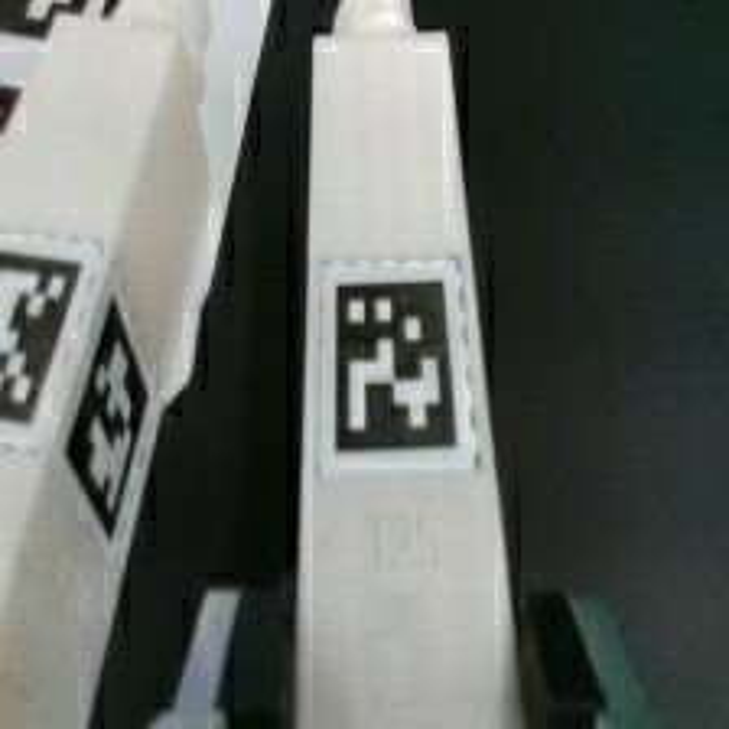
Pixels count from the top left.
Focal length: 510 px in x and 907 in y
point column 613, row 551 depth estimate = 11 centimeters
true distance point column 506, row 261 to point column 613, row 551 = 5 centimeters
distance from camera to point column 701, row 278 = 13 centimeters
